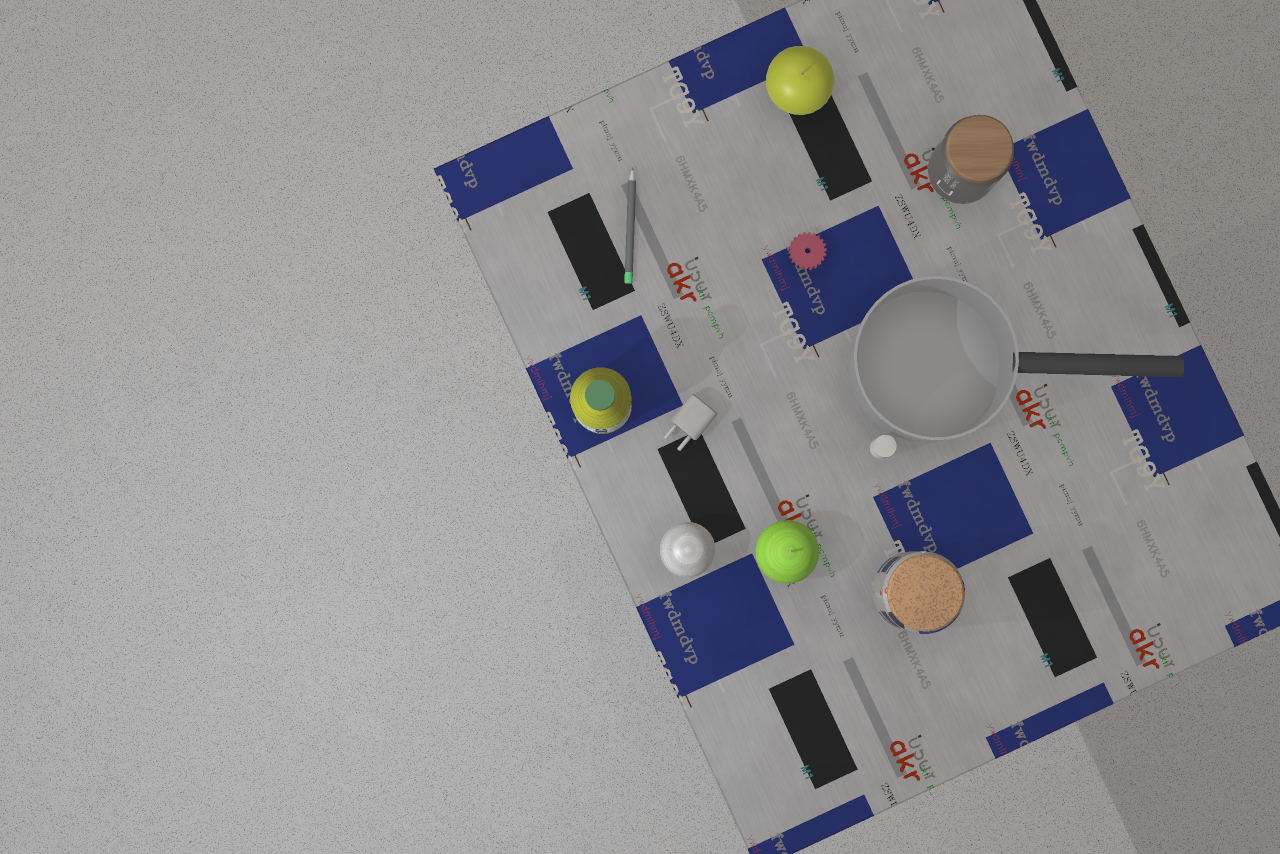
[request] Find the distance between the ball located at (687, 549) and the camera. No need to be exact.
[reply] 237 centimetres
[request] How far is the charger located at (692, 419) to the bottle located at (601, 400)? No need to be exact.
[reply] 16 centimetres
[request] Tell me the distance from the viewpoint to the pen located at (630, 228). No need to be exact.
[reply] 244 centimetres
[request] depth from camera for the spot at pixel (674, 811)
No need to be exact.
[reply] 309 centimetres
